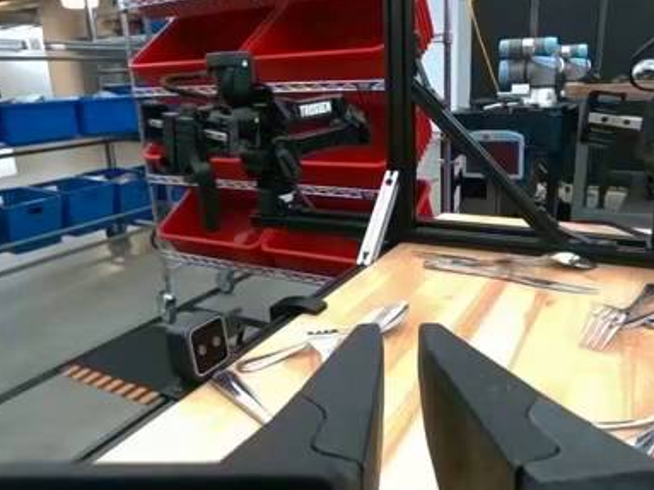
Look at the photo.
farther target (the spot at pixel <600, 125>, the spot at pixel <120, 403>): the spot at pixel <120, 403>
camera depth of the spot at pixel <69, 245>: 3.72 m
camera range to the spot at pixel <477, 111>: 2.82 m
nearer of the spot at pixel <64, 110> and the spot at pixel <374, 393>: the spot at pixel <374, 393>
